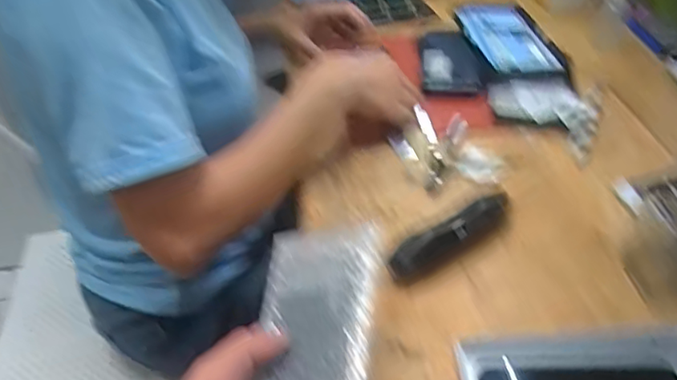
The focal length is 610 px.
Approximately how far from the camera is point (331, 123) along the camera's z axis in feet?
1.944

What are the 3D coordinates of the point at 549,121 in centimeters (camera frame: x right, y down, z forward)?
(22.7, -7.4, 65.4)

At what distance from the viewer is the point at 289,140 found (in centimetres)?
55.9

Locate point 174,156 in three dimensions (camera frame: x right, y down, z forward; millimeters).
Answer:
(-127, -26, 471)

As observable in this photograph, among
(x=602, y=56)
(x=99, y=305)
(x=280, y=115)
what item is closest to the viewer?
(x=280, y=115)

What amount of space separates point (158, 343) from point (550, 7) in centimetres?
69.8

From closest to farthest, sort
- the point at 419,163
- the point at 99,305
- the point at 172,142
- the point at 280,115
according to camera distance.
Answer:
1. the point at 172,142
2. the point at 280,115
3. the point at 419,163
4. the point at 99,305

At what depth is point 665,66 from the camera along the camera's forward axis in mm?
713

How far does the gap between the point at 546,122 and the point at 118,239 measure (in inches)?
18.82

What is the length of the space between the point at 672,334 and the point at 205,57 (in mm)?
452

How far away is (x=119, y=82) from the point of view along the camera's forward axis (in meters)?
0.481

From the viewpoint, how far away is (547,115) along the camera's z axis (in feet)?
2.148

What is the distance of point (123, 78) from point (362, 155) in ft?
0.863

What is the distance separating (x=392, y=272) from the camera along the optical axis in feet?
1.683

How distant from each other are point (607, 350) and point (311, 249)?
0.742 feet

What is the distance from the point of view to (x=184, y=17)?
0.533m

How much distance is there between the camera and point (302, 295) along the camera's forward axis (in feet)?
1.396

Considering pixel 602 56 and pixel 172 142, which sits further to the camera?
pixel 602 56

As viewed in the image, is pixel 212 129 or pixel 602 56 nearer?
pixel 212 129

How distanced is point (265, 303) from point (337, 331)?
0.069 m

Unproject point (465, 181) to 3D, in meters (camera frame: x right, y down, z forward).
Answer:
(0.127, -0.008, 0.608)

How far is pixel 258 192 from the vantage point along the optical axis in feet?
1.809

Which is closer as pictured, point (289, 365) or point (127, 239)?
point (289, 365)
